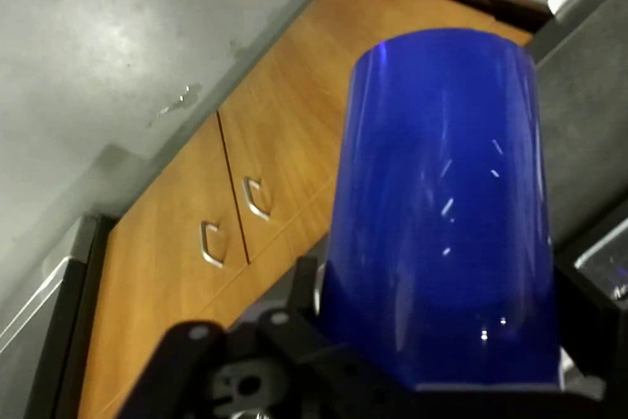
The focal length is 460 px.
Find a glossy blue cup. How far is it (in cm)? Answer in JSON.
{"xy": [438, 302], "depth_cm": 11.9}
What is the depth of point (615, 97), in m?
0.47
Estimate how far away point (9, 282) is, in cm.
132.4
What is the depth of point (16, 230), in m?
1.24
